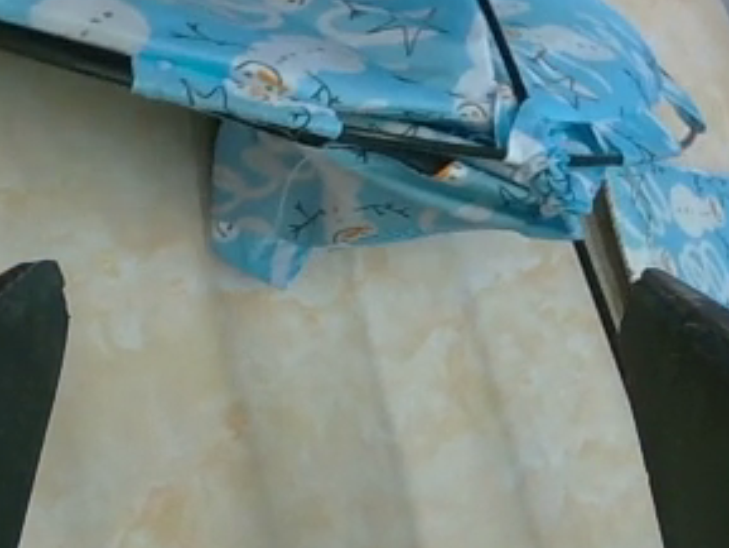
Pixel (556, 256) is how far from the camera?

54.7 centimeters

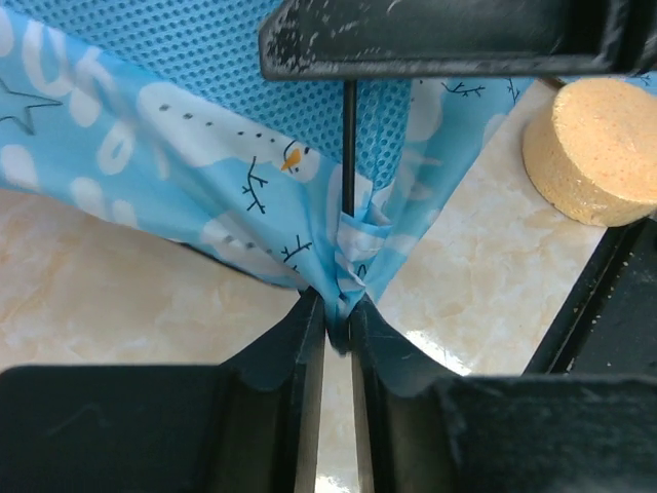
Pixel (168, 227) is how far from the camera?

14.7 centimeters

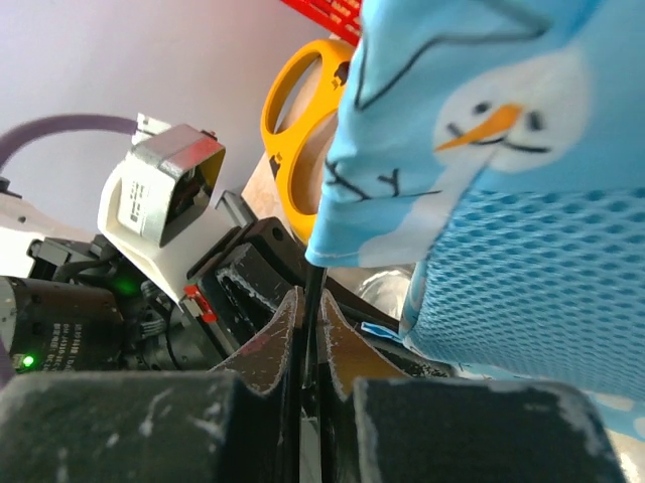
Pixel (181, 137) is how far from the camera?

16.8 centimeters

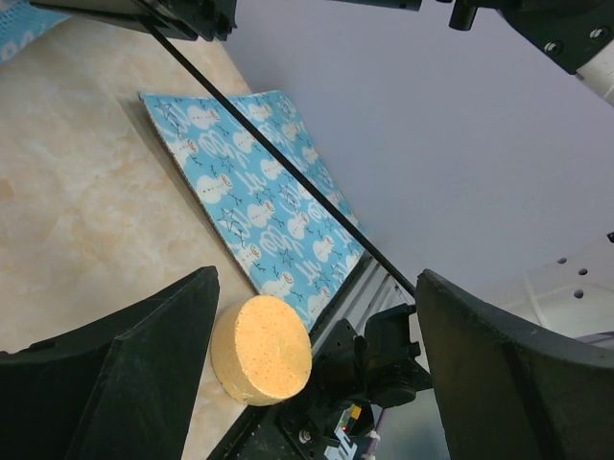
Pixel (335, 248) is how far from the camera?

59.6 centimeters

